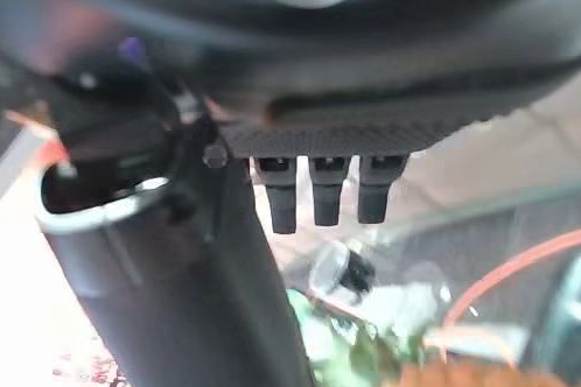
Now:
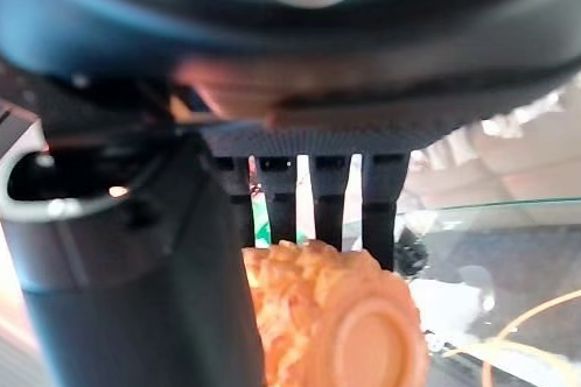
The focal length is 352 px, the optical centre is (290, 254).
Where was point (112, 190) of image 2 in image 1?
moved
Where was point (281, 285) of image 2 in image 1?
hidden
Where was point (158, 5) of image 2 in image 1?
on the gripper
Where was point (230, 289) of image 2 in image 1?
on the gripper
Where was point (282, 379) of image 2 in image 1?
out of view
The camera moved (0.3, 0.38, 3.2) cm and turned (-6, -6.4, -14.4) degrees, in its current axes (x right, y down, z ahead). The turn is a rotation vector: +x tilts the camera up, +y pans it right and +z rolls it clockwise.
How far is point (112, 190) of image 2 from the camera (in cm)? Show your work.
Match in image 1: it moved, so can't triangulate
Depth by eye ≈ 5.1 cm
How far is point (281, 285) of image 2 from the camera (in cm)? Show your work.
Match in image 1: hidden, so can't triangulate
Depth by eye ≈ 11.5 cm
